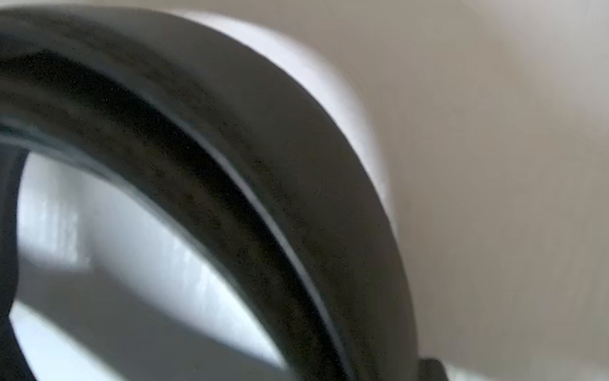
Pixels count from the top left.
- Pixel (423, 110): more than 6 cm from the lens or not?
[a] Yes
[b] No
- [a] Yes
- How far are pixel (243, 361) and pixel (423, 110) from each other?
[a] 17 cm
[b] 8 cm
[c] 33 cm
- [b] 8 cm
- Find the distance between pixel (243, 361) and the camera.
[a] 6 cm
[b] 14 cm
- [b] 14 cm
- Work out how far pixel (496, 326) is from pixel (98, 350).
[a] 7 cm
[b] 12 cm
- [b] 12 cm
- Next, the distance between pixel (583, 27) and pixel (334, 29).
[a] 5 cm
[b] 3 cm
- [a] 5 cm
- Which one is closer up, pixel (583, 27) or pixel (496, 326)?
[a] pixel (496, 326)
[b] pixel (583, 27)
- [b] pixel (583, 27)
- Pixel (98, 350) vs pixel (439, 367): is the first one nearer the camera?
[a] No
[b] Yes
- [a] No
